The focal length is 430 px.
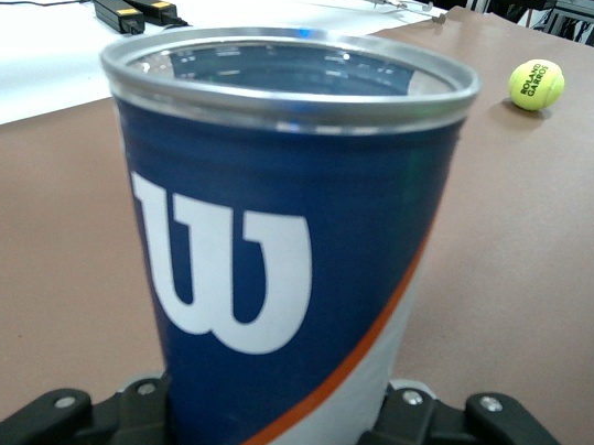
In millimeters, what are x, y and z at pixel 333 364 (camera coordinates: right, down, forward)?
(8, 30, 92)

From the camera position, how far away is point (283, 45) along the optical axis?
125mm

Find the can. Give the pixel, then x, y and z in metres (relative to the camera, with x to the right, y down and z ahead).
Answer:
(278, 261), at (-0.004, 0.007, 0.081)

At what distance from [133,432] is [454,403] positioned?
8.39 inches

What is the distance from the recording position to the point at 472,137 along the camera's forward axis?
512mm

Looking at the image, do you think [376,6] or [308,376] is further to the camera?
[376,6]

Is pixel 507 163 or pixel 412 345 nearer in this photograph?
pixel 412 345

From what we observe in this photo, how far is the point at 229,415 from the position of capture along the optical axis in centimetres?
9.9

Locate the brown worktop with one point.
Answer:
(563, 272)

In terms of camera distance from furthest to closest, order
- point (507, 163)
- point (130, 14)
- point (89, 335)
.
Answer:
1. point (130, 14)
2. point (507, 163)
3. point (89, 335)

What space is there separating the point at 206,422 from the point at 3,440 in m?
0.04

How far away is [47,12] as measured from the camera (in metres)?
0.73

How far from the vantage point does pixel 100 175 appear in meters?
0.39

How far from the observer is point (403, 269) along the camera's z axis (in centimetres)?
9.0

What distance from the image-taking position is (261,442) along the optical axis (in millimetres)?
100

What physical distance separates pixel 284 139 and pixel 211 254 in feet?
0.09

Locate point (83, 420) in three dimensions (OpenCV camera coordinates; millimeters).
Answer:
(-55, 51, 111)

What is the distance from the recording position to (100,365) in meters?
0.25

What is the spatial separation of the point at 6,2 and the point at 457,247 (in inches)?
33.83
